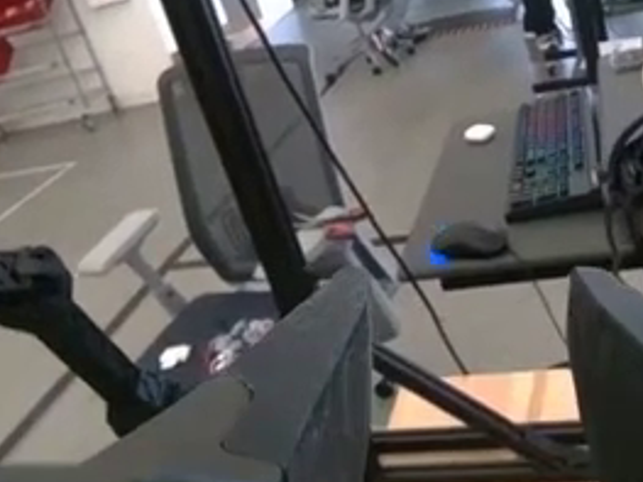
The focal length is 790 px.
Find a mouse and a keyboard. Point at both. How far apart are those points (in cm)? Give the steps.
Mouse: pixel (468, 241), depth ≈ 121.3 cm
Keyboard: pixel (553, 189), depth ≈ 124.8 cm
Difference across the image ≈ 15.8 cm
Depth difference = 124.8 − 121.3 = 3.5 cm
Total distance = √(difference across the image² + depth difference²) = √(15.8² + 3.5²) = 16.2 cm
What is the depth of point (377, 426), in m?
0.982
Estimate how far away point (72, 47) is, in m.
5.515
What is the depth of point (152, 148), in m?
4.904
